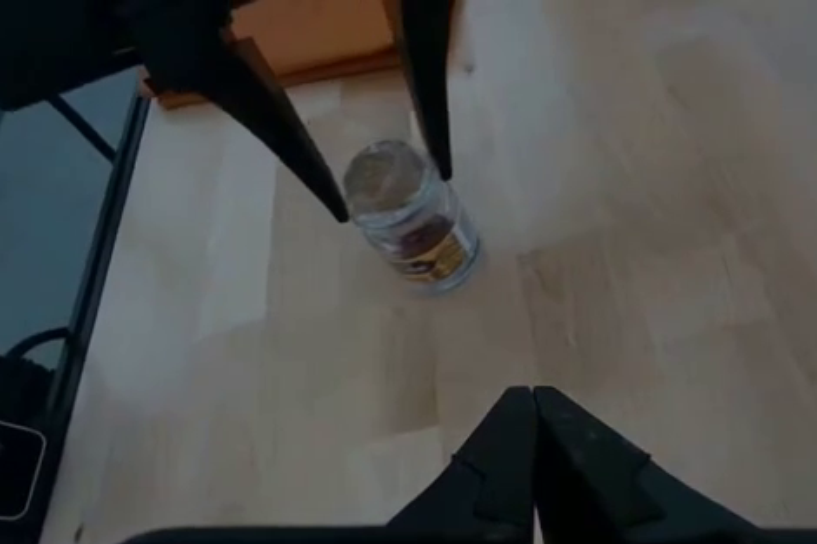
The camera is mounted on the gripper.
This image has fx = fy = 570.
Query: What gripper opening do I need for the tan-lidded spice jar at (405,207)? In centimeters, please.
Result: approximately 3.9cm
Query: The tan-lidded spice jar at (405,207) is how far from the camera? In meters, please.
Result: approximately 0.217m
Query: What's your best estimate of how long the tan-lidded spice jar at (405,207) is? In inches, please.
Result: approximately 2.7in
